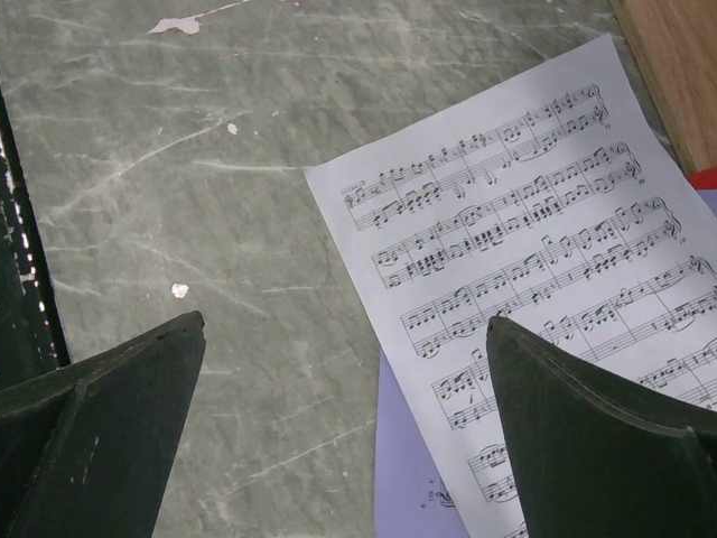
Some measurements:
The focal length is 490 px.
Q: Camera-to-spot at x=376, y=226 range?
a) 104.6 cm
b) 29.8 cm
c) 55.8 cm
d) 196.1 cm
A: b
Q: i need the depth for the spot at x=307, y=137
a) 16.5 cm
b) 30.8 cm
A: b
Q: what is distance of the spot at x=522, y=285 to the camera
a) 14.9 cm
b) 28.7 cm
A: b
Q: Looking at this photo, is the spot at x=223, y=385 or the spot at x=662, y=515 farther from where the picture was taken?
a) the spot at x=662, y=515
b) the spot at x=223, y=385
A: b
Q: Find the distance between the spot at x=485, y=461 and the camera.
a) 15.2 cm
b) 26.9 cm
A: b
Q: Please estimate how far the spot at x=522, y=285 lies from the spot at x=485, y=461.
a) 6.2 cm
b) 10.2 cm
c) 3.8 cm
A: b
Q: Distance of the spot at x=486, y=511 from the lens?
a) 26.6 cm
b) 55.9 cm
c) 117.5 cm
A: a
